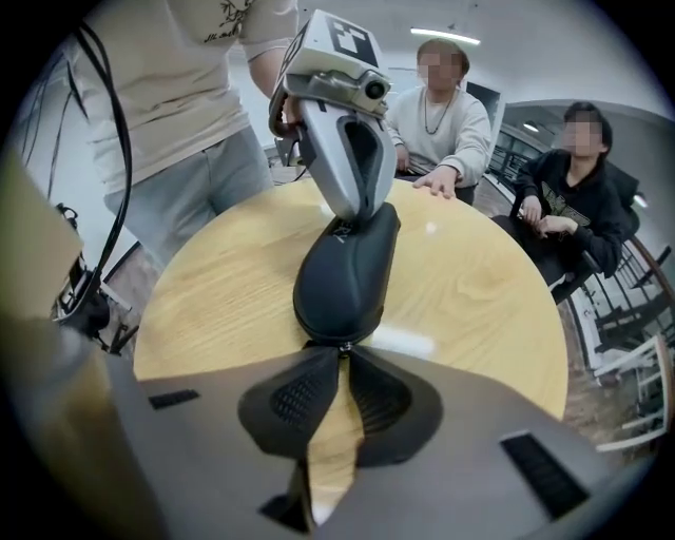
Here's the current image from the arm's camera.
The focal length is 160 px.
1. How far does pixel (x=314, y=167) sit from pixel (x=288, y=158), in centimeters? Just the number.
8.6
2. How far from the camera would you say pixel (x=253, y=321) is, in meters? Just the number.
0.135
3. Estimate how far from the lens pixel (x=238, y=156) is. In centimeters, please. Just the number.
25.4
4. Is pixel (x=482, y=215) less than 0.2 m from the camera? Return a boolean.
False
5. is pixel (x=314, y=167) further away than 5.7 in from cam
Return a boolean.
False
